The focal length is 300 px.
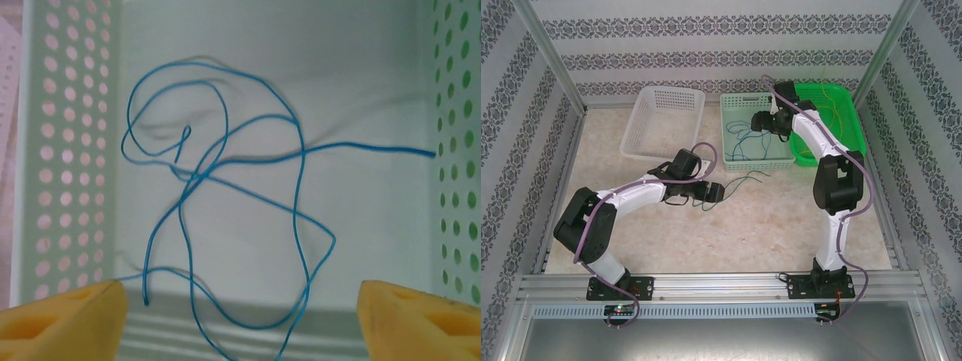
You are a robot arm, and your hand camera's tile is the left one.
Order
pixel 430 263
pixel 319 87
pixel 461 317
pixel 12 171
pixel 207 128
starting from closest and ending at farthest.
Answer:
pixel 461 317, pixel 430 263, pixel 319 87, pixel 207 128, pixel 12 171

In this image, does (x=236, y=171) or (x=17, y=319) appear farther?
(x=236, y=171)

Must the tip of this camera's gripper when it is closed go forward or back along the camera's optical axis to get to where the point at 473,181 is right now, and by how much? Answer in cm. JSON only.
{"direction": "forward", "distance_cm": 4.3}

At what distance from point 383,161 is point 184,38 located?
181mm

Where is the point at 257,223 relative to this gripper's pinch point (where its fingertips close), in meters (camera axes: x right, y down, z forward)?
(0.012, -0.007, 0.123)

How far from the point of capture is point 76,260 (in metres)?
0.208

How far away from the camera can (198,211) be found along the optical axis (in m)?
0.229

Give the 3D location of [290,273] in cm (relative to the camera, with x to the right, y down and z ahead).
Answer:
(3.5, 6.3, 20.8)

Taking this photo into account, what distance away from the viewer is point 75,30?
20.9cm

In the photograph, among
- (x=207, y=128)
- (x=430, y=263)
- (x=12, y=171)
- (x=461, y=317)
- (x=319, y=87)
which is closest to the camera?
(x=461, y=317)

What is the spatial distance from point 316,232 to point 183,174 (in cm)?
11.0

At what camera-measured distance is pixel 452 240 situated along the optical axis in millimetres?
159

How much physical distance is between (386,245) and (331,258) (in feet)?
0.120

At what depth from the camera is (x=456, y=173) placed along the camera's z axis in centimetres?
15.4

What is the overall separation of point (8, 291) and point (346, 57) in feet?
1.179

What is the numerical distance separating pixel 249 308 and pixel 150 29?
23.8 centimetres

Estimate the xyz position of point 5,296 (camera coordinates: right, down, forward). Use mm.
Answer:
(-224, 108, 279)

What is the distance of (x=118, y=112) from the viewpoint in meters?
0.248

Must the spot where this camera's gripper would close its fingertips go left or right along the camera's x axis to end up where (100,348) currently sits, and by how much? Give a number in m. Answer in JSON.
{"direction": "left", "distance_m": 0.039}

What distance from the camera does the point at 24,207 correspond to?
0.174 meters

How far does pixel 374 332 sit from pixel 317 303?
0.126 metres

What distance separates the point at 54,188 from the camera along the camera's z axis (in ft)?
0.631

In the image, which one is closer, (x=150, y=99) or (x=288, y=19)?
(x=288, y=19)

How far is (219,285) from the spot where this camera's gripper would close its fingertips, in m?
0.136

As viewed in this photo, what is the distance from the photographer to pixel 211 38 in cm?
23.3

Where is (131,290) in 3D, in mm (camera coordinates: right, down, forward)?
(-89, 87, 240)

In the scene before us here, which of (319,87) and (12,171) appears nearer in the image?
(319,87)
